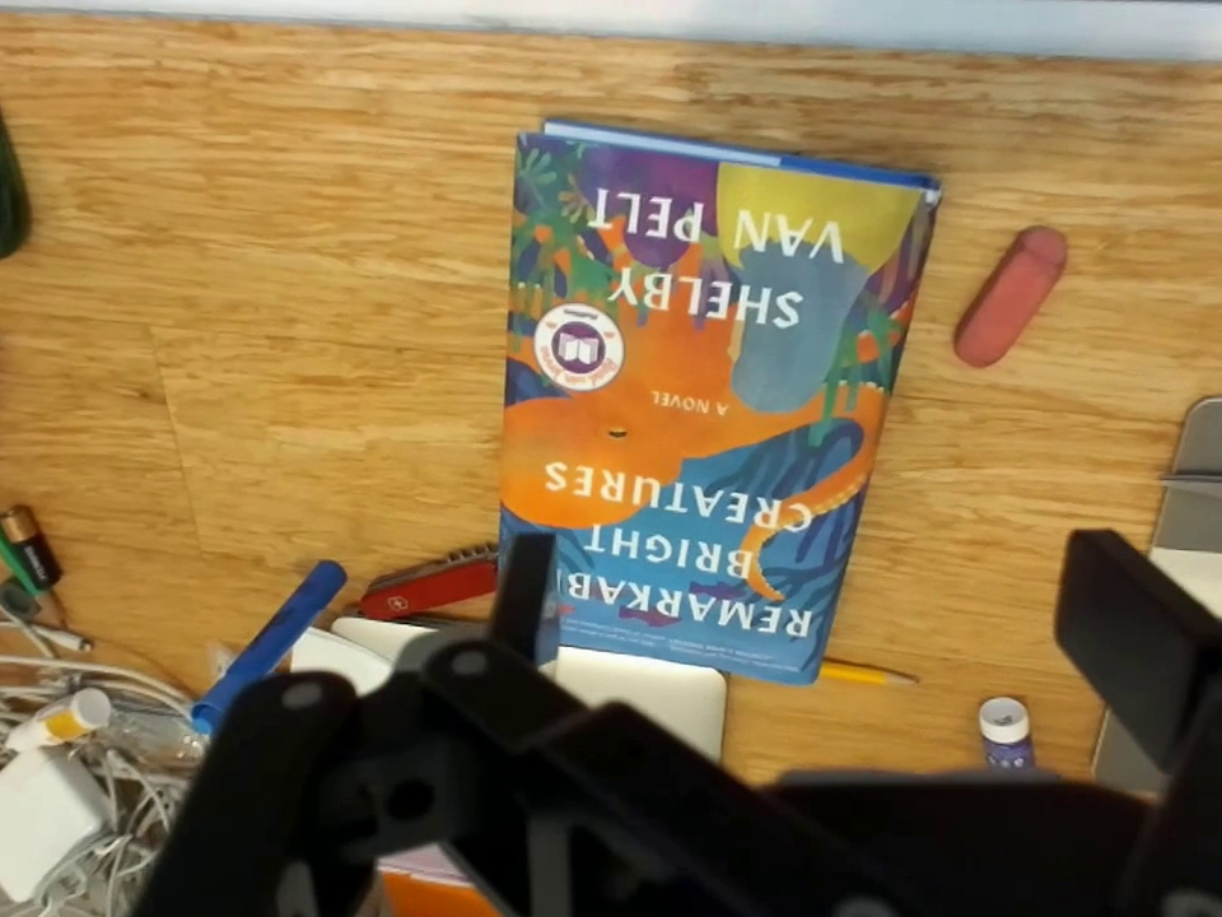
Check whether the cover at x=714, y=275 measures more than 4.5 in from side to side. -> yes
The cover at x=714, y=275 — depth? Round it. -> 37 cm from the camera.
